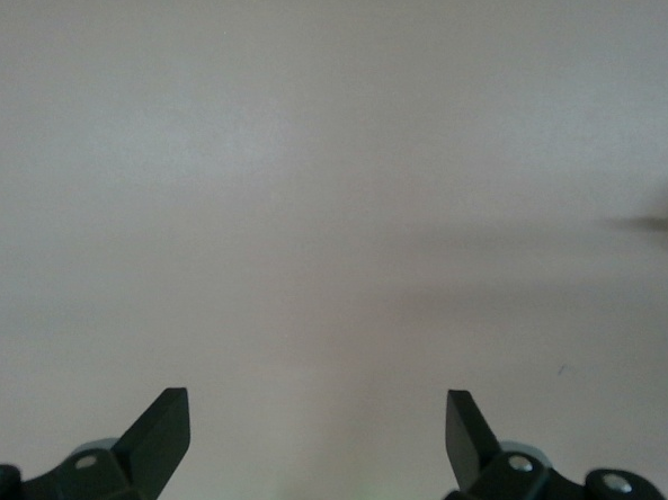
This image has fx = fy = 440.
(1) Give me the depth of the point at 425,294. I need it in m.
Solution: About 0.621 metres
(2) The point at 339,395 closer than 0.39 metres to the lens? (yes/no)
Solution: No
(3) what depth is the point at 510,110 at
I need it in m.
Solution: About 0.577 metres
